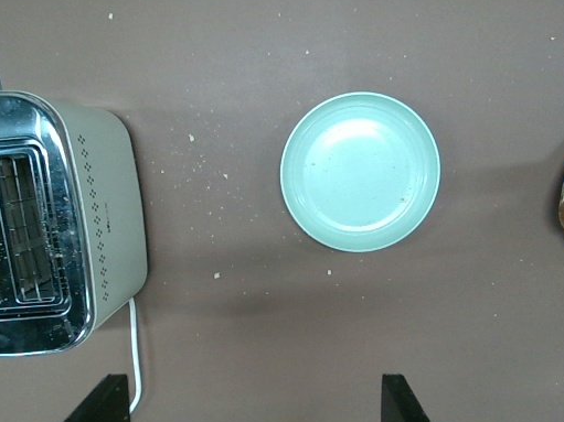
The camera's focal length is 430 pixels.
Prompt: Guess how far the toaster is from the lens. Answer in cm. Roughly is fine. Write "absent" for anything that's not in the picture.
Response: About 42 cm

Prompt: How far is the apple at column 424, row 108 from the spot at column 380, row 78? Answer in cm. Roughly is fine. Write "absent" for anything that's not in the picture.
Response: absent

Prompt: Is there a mint-green plate in view? Answer yes or no.
Response: Yes

Prompt: what is distance of the spot at column 169, row 120 to the camera
Answer in cm. Roughly is fine.
Response: About 55 cm

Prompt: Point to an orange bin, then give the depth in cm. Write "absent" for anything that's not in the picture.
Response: absent

